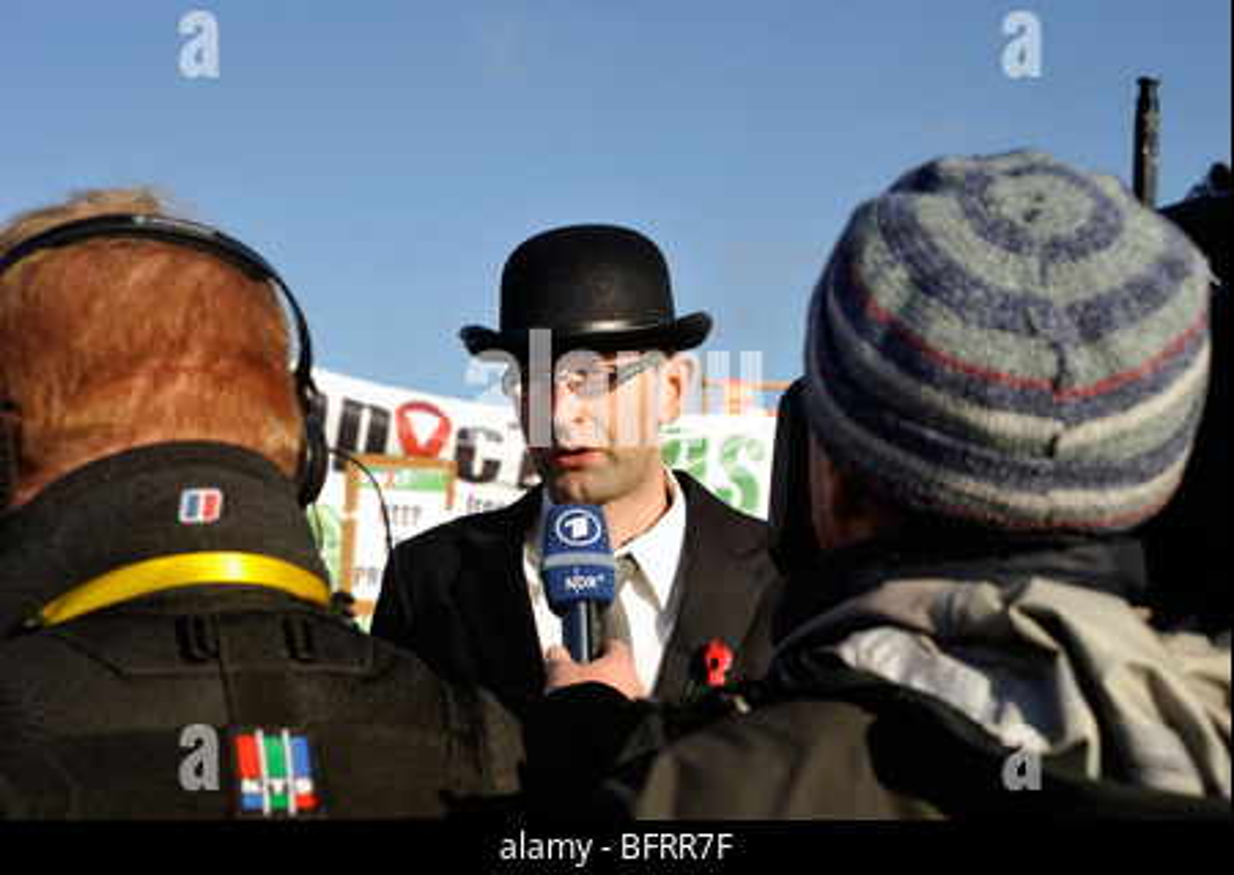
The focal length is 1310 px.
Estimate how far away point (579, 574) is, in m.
2.855
